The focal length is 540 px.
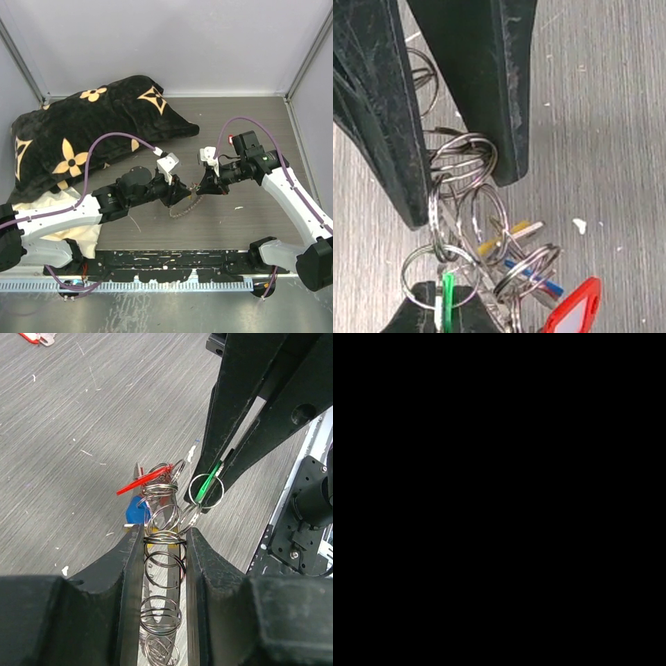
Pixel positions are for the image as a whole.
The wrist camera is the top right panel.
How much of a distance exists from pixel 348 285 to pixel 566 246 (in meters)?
0.139

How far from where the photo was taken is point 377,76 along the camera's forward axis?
0.364 ft

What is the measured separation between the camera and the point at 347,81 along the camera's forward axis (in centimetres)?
12.5

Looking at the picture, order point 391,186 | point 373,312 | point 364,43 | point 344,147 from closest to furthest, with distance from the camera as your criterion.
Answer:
1. point 364,43
2. point 391,186
3. point 373,312
4. point 344,147

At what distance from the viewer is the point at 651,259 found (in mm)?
331

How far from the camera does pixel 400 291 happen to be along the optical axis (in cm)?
32.7

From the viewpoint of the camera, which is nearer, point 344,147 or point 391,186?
point 391,186

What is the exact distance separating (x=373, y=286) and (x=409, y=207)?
0.690 feet

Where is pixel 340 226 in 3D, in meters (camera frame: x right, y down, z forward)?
(-0.103, 0.039, 0.341)

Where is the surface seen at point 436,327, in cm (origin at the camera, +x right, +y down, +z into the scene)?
(-1.4, 3.5, 11.4)

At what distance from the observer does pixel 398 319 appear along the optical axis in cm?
10.9

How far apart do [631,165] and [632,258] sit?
0.059 meters

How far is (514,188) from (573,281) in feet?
0.227

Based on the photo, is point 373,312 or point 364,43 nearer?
point 364,43

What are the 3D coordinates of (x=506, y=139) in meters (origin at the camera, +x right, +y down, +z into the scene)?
(0.002, -0.007, 0.141)

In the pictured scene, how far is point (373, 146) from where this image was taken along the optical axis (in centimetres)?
13.8

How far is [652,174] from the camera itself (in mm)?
348

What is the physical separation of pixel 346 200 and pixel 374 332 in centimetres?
8.8

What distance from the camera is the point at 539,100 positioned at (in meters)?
0.366

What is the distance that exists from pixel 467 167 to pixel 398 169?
0.078ft

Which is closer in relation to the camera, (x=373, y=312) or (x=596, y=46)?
(x=373, y=312)

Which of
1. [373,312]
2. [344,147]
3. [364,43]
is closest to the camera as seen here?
[364,43]

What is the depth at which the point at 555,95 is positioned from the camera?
0.367 metres
